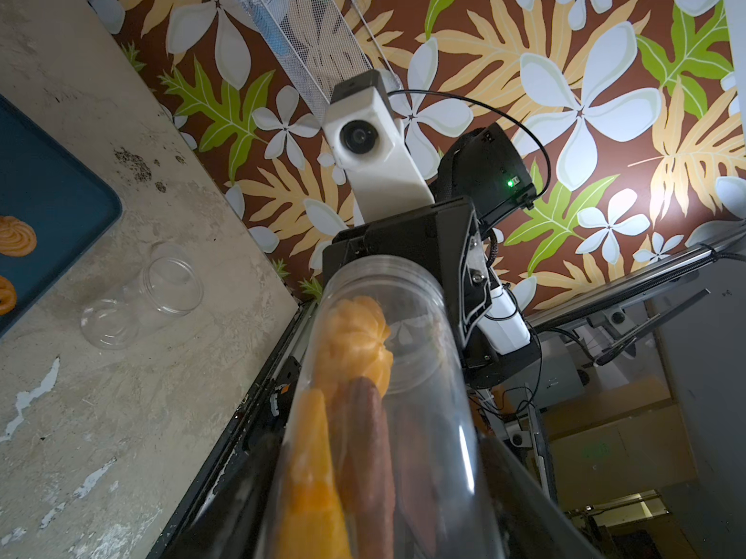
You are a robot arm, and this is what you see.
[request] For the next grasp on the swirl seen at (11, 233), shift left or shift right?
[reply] Left for the swirl seen at (11, 233).
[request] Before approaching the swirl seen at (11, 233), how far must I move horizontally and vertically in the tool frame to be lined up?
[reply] Move the gripper 15 inches left and 1 inch down.
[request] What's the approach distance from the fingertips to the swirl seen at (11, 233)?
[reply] 10 inches forward.
